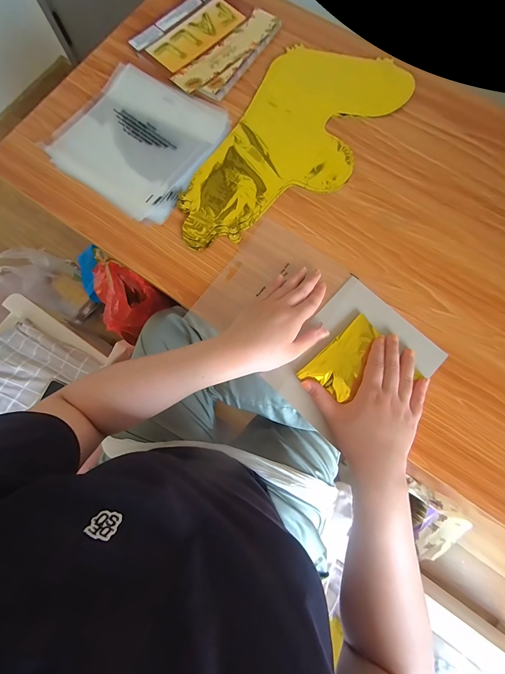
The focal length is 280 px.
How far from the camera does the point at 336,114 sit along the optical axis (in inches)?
17.60

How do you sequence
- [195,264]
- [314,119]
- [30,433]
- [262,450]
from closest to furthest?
[30,433]
[195,264]
[314,119]
[262,450]

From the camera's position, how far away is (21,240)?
4.242ft

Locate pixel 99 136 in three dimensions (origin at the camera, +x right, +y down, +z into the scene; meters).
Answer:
(-0.236, -0.309, 0.431)

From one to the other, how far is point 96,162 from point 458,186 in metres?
0.550

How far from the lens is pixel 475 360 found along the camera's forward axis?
37.0 centimetres

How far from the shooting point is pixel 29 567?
0.166 metres

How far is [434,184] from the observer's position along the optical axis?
421 millimetres

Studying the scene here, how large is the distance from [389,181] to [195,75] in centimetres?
35.3

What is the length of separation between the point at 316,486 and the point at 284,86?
696mm

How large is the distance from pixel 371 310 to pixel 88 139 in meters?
0.500

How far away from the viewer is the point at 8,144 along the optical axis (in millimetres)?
442

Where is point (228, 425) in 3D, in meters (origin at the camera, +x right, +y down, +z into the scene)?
(-0.062, 0.227, 0.715)

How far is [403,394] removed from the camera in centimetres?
33.8

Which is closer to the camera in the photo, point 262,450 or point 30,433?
point 30,433

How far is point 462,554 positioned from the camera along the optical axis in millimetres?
1025

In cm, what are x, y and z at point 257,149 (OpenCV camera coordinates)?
(0.7, -28.8, 43.0)

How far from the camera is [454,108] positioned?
45.2 centimetres

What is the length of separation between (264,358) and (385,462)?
17.4 cm

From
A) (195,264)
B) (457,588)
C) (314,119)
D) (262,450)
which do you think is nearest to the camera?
(195,264)

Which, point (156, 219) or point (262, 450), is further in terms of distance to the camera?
point (262, 450)

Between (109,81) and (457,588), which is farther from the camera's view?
(457,588)

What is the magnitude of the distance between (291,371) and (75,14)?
5.498ft
